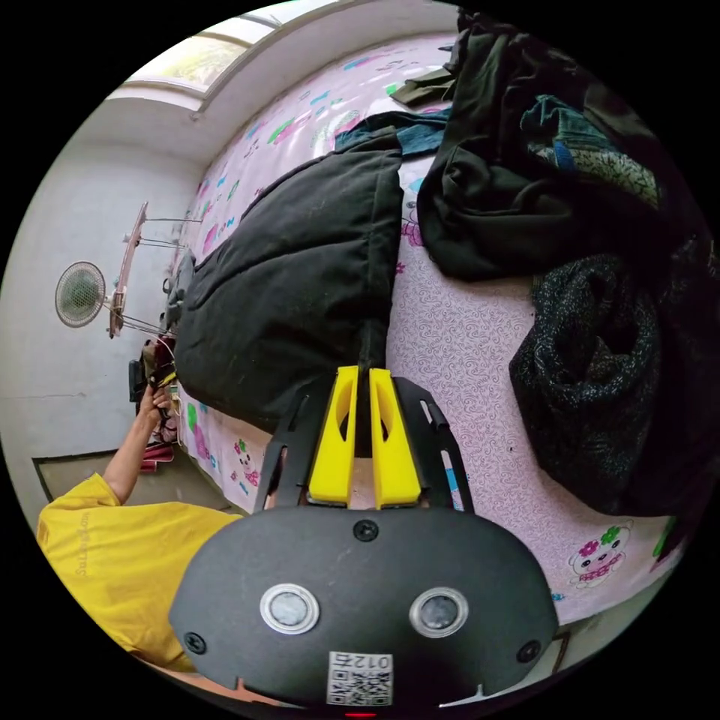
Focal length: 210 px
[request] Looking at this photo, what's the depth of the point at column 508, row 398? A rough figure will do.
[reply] Roughly 19 centimetres.
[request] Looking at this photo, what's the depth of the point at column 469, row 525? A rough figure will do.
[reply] Roughly 4 centimetres.
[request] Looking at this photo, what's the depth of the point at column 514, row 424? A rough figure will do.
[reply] Roughly 18 centimetres.
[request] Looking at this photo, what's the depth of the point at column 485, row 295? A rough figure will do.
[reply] Roughly 20 centimetres.
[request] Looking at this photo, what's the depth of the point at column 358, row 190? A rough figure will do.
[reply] Roughly 18 centimetres.
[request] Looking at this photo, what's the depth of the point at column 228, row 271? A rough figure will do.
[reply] Roughly 27 centimetres.
